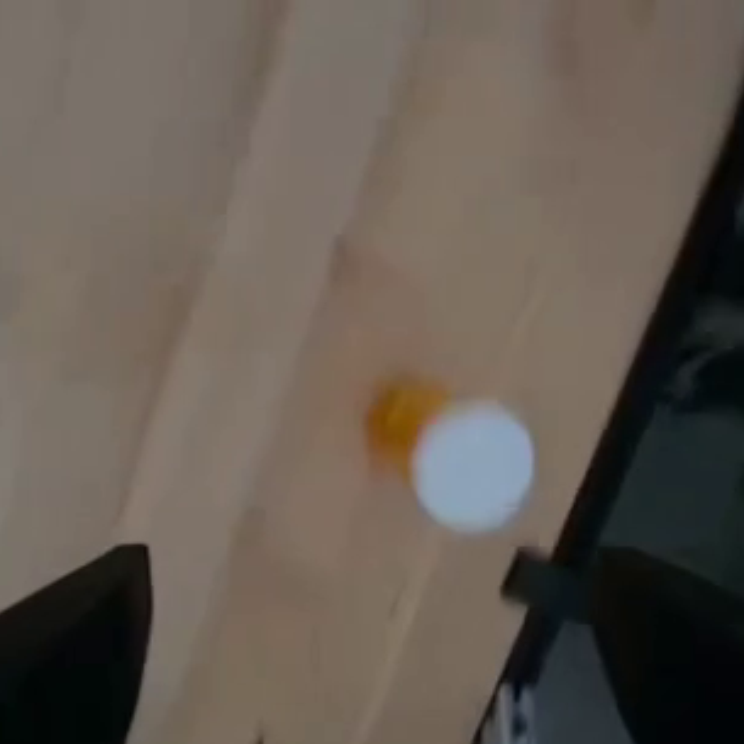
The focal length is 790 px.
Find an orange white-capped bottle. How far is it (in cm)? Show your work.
Position in the image: (454, 440)
Endpoints: (430, 515), (465, 400)
Span in pixels = sqrt((465 - 430)^2 + (515 - 400)^2) = 120 px
Real span: about 4.1 cm
Distance from the camera = focal length * real span / span in pixels = 790 * 4.1 / 120 = 27.0 cm
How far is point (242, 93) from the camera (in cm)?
28.7
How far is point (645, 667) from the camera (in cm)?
9.2
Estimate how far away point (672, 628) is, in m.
0.086
